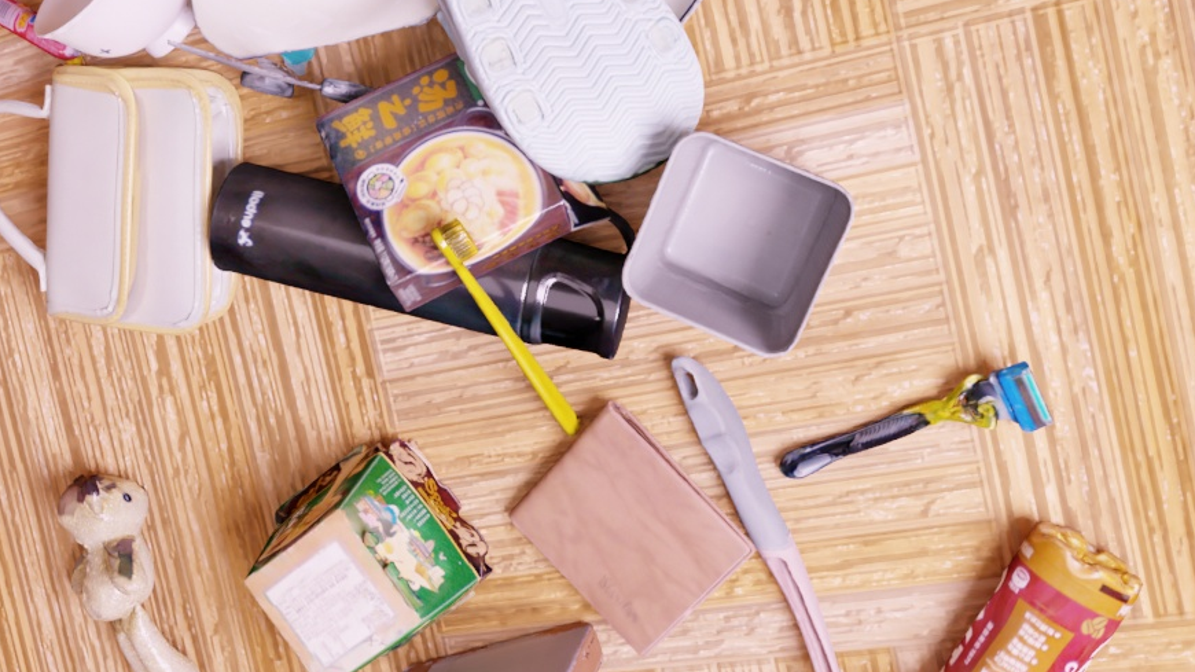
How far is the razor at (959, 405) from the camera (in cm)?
68.7
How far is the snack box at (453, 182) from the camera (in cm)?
69.1
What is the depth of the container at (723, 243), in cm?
65.4
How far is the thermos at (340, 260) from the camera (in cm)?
73.7
